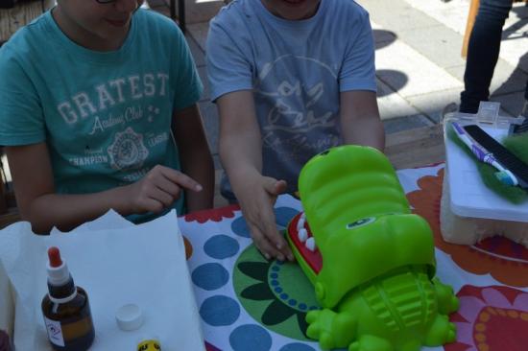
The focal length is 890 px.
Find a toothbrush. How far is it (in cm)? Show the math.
Pixel: (485, 156)
Endpoints: (451, 124), (516, 185)
Size in the image = sqrt((516 - 451)**2 + (185 - 124)**2) = 89 px
Physical size ~ 15.5 cm
Depth = focal length * physical size / size in the image = 890 * 15.5 / 89 = 155.0 cm
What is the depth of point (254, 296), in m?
1.459
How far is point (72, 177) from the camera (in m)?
1.792
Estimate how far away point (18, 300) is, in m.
1.364
